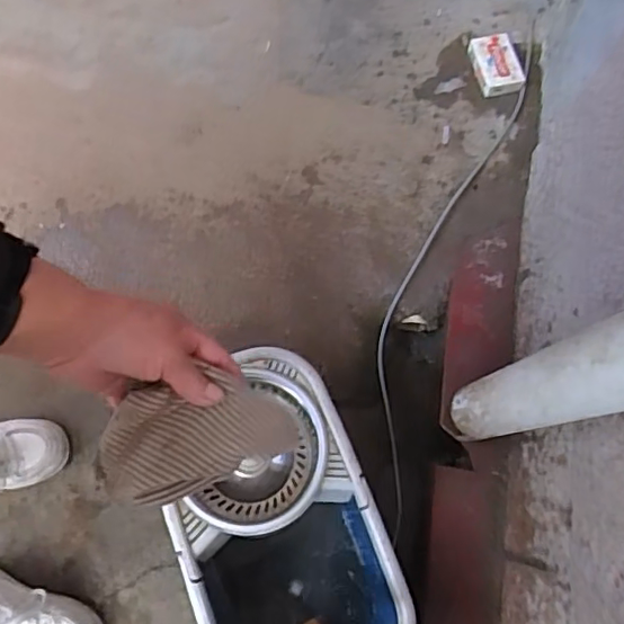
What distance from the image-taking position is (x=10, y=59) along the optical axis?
1091mm

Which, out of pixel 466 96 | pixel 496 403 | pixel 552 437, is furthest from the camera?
pixel 466 96

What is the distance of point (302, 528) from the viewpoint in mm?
980

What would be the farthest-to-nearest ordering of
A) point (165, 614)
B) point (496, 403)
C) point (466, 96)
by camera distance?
point (466, 96), point (165, 614), point (496, 403)

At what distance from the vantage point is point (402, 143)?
3.473 feet

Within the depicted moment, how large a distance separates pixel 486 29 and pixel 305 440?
796 mm

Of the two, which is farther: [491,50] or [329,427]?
[491,50]

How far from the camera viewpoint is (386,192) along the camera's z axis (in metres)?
1.05

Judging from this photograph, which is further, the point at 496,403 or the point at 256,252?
the point at 256,252

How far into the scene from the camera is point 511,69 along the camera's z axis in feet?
3.51

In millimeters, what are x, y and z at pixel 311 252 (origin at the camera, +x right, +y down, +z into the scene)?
(-1, -99, 1056)

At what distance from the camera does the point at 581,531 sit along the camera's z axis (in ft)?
2.24

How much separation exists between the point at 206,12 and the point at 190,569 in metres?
0.92

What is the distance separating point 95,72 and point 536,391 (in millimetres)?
895

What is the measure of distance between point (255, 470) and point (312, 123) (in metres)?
0.58

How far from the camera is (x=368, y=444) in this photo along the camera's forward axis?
112.1 centimetres

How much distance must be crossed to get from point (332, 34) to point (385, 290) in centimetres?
47.0

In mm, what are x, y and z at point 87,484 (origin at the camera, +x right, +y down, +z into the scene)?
(-365, 281, 1030)

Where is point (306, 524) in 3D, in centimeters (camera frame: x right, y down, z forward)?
(-0.8, 32.5, 97.4)

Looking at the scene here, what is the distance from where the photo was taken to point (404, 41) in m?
1.11

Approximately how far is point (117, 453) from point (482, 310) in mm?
728

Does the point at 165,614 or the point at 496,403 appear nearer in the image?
the point at 496,403

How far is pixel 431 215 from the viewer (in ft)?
3.43
